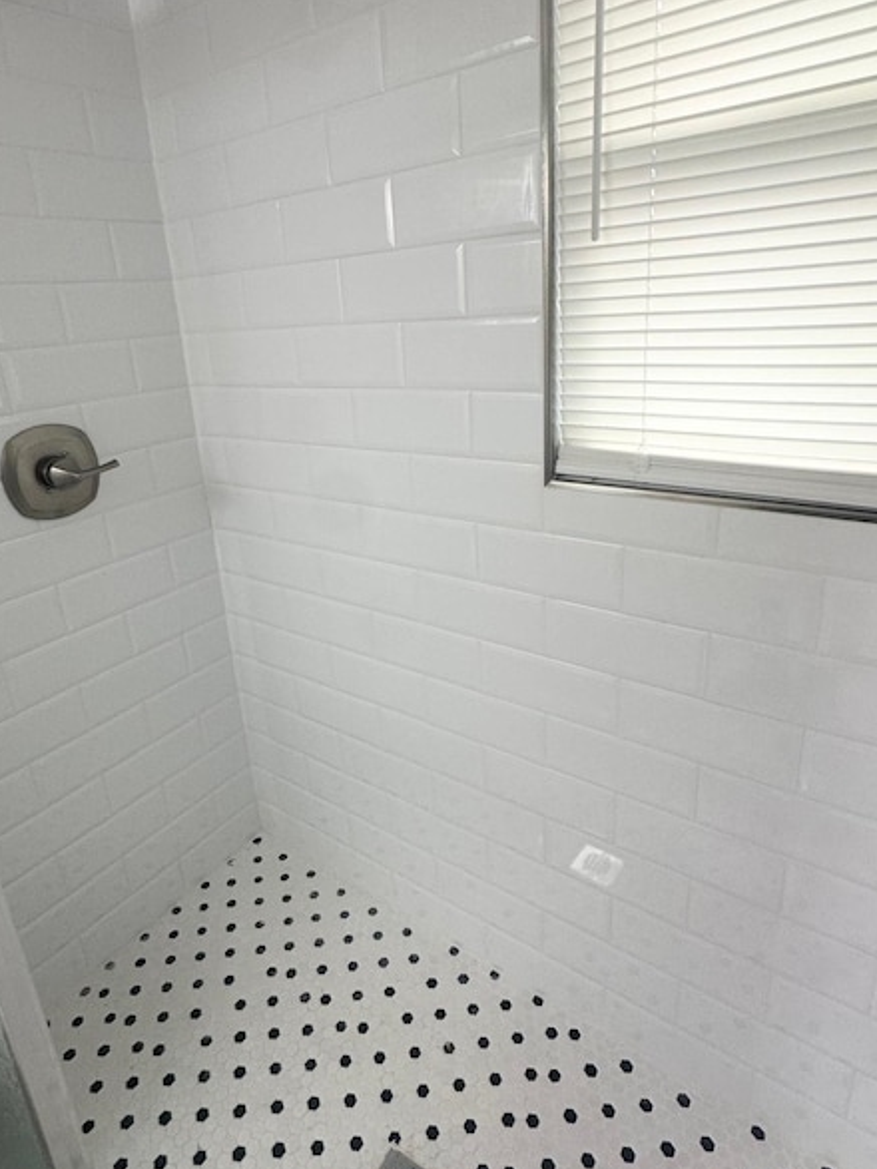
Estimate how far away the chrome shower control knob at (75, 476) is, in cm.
130.2
